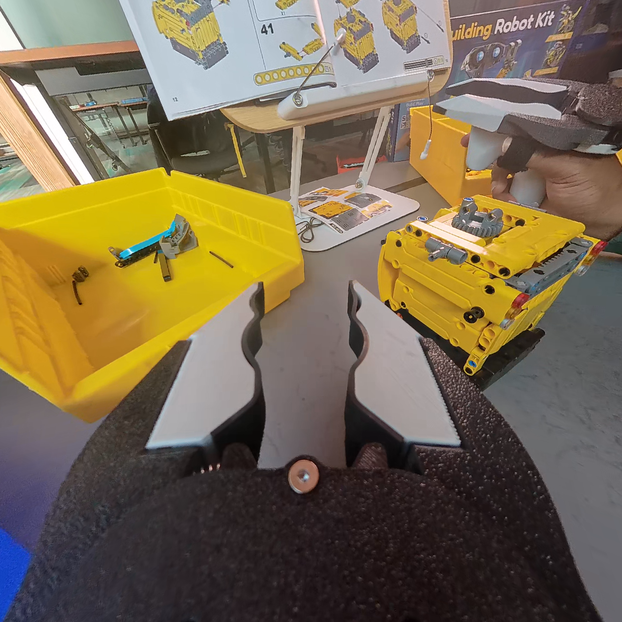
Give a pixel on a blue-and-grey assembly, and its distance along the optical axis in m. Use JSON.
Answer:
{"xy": [158, 244], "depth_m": 0.394}

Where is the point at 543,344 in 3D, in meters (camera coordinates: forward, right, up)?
(0.217, 0.193, -0.028)

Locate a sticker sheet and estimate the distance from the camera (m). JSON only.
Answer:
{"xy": [350, 208], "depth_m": 0.425}

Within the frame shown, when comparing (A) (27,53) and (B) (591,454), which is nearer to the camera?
(B) (591,454)

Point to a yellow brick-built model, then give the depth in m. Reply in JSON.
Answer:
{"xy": [478, 282], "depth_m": 0.143}

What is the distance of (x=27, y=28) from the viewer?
218.4 cm

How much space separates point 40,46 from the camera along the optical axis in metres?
2.255

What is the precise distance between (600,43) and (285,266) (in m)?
3.149

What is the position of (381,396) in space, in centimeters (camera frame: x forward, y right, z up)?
(7.3, 2.0, -2.4)

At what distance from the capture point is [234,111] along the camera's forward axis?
0.260m

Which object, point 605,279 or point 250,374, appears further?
point 605,279

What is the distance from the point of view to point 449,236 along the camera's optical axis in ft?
0.523

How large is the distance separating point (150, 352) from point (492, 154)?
1.151 ft

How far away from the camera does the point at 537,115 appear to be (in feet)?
0.705

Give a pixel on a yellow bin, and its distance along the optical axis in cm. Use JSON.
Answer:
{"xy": [235, 215], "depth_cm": 29.9}

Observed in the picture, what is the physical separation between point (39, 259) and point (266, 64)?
34.9 centimetres

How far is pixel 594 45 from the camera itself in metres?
1.770

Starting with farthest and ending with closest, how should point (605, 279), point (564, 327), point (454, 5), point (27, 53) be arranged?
point (27, 53), point (454, 5), point (605, 279), point (564, 327)

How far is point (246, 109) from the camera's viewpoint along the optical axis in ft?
0.862

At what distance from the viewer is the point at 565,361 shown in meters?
0.204

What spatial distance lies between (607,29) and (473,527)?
3956 millimetres
